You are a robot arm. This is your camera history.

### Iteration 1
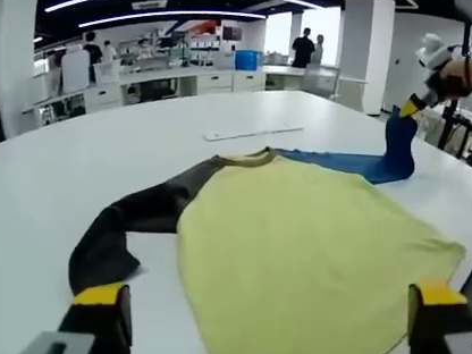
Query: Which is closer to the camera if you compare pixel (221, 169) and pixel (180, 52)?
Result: Pixel (221, 169).

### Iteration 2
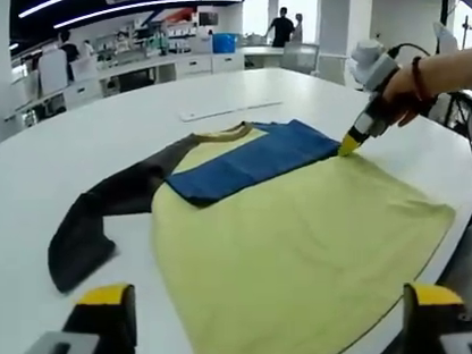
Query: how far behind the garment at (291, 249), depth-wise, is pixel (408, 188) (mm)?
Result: About 69 mm.

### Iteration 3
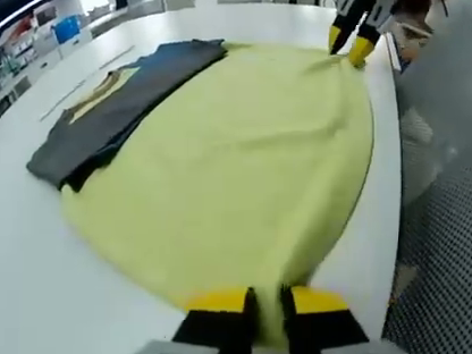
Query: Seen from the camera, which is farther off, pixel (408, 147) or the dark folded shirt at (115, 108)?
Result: The dark folded shirt at (115, 108).
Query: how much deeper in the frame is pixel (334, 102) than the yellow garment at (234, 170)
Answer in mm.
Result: About 37 mm.
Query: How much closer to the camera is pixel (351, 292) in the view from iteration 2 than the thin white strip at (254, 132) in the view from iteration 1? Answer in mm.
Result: 468 mm.
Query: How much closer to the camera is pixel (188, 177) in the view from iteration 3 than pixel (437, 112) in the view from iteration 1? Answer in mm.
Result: 1411 mm.
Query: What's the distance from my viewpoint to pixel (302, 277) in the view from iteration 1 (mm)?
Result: About 240 mm.
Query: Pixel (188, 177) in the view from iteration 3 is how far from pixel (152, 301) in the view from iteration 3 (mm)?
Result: About 96 mm.
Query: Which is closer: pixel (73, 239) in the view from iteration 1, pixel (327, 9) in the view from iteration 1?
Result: Pixel (73, 239) in the view from iteration 1.
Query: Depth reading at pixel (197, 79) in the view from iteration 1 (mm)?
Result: About 2341 mm.
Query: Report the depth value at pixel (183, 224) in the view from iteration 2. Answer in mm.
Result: About 277 mm.
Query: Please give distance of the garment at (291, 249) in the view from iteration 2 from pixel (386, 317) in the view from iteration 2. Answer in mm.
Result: About 122 mm.
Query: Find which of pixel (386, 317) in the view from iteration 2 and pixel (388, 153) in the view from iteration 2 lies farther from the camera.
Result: Pixel (388, 153) in the view from iteration 2.
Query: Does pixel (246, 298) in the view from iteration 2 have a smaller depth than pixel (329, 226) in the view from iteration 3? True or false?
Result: False.
